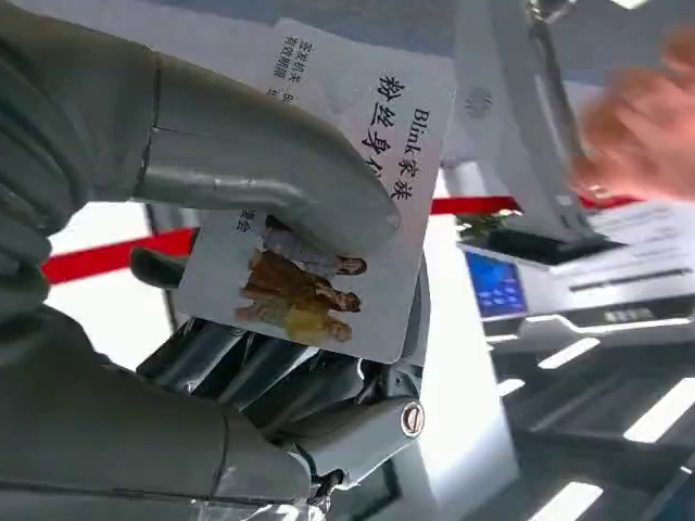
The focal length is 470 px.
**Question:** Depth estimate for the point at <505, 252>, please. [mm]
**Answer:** 1274 millimeters.

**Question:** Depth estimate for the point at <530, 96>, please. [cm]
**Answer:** 136.3 centimeters.

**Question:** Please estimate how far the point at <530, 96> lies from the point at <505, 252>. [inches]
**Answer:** 19.2 inches.

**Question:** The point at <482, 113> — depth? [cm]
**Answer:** 143.9 centimeters.

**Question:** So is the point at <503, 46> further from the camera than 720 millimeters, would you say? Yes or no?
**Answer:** Yes.

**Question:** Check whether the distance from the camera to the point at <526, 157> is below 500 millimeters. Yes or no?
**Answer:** No.

